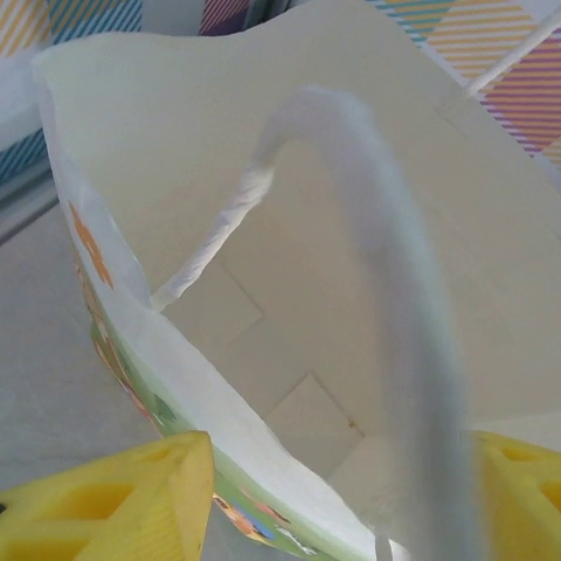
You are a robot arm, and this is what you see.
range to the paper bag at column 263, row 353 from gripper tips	10.9 inches
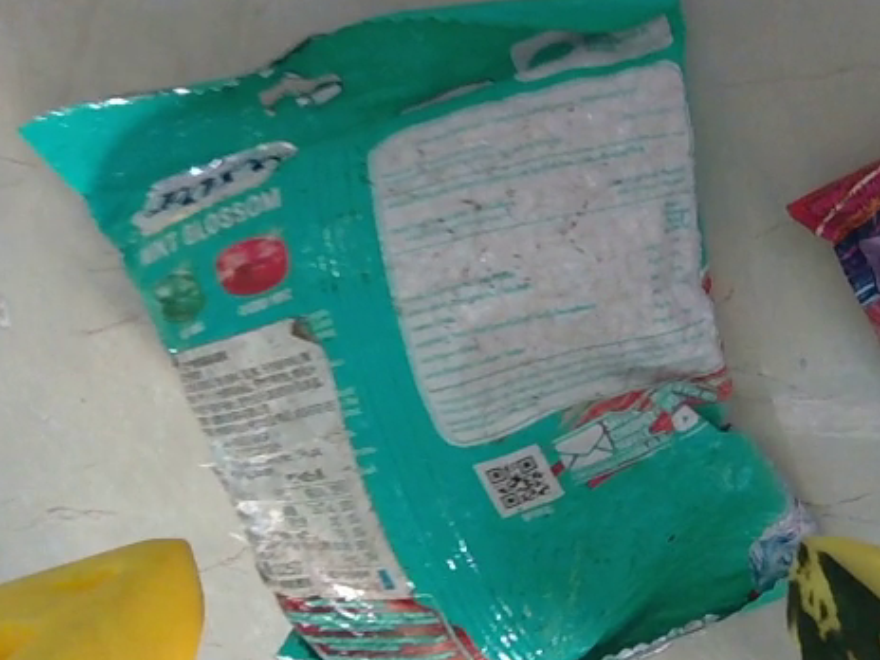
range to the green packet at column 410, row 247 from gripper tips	2.3 inches
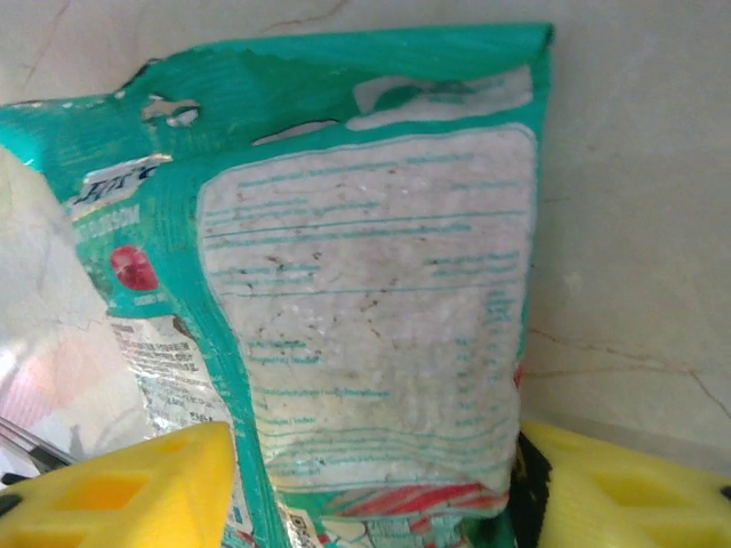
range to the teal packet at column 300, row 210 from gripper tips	2.1 inches
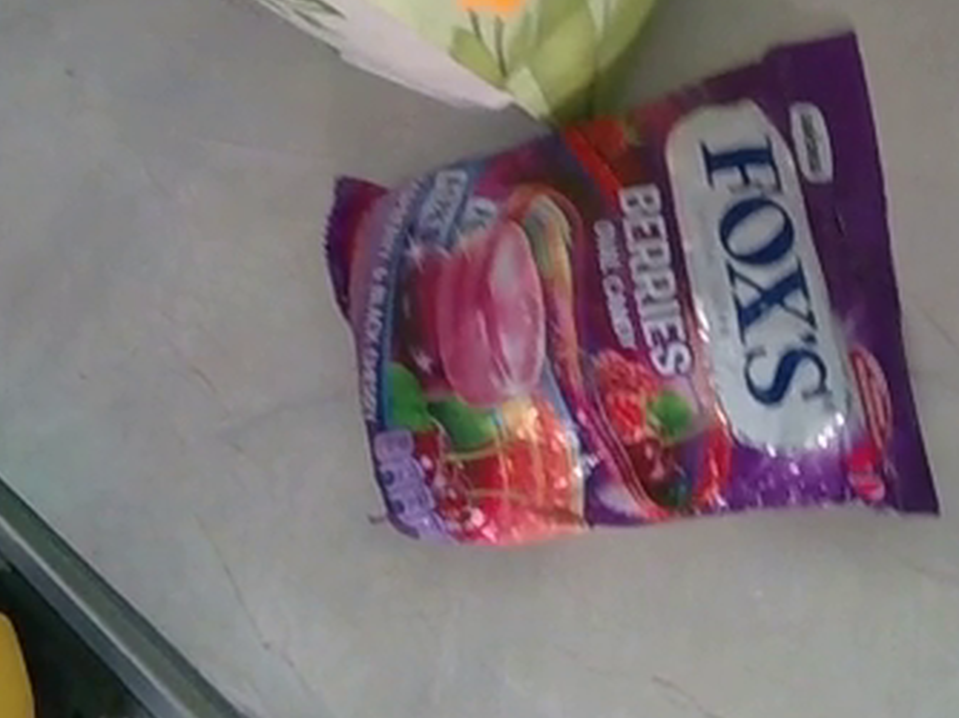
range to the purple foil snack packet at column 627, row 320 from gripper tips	8.0 inches
